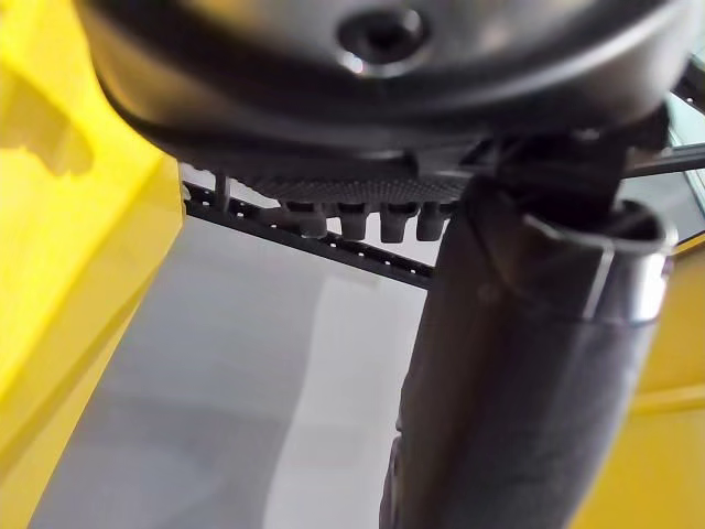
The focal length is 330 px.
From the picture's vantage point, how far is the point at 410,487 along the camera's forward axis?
0.240 ft

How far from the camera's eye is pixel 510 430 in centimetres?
5.4

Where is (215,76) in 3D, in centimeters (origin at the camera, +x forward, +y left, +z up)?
(4.4, 2.0, 2.8)

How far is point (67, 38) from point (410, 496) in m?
0.295

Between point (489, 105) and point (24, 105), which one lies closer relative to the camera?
point (489, 105)

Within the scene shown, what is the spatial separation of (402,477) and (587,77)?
3.23 inches

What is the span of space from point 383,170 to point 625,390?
51 mm

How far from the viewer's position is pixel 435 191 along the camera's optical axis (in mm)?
65

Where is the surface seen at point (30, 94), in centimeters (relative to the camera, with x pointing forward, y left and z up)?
(17.5, 18.7, 10.6)

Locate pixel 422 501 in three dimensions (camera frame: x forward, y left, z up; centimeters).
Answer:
(7.1, -1.2, -4.6)

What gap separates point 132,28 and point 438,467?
8.5cm

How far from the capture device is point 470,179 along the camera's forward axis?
0.057 meters

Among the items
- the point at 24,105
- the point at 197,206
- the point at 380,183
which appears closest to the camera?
the point at 380,183

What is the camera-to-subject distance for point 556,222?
4.7cm

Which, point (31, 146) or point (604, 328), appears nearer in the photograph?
point (604, 328)

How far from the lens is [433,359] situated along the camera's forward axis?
2.51 inches

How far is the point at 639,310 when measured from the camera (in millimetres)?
46

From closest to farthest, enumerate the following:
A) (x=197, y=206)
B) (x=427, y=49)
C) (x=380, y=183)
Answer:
1. (x=427, y=49)
2. (x=380, y=183)
3. (x=197, y=206)

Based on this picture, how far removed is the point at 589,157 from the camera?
0.159 ft

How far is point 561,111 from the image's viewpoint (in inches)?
1.79

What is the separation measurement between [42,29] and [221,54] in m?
0.227

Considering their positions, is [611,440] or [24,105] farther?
[24,105]

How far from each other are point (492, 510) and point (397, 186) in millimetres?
63
